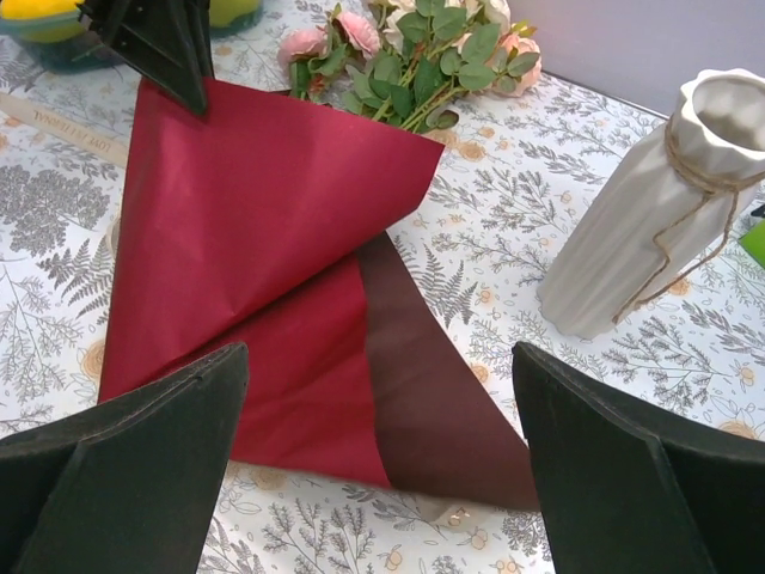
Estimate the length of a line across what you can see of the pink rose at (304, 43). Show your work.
Actual size ≈ 5.8 cm
Edges: (279, 52), (326, 37)
Apparent size = sqrt((326 - 279)^2 + (52 - 37)^2) = 49 px
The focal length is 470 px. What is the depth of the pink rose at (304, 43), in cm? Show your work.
Distance = focal length * actual size / apparent size = 470 * 5.8 / 49 = 55.6 cm
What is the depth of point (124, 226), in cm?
39.9
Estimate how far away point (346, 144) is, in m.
0.370
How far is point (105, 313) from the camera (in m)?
0.446
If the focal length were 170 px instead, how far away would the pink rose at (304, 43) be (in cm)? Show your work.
Distance = focal length * actual size / apparent size = 170 * 5.8 / 49 = 20.1 cm
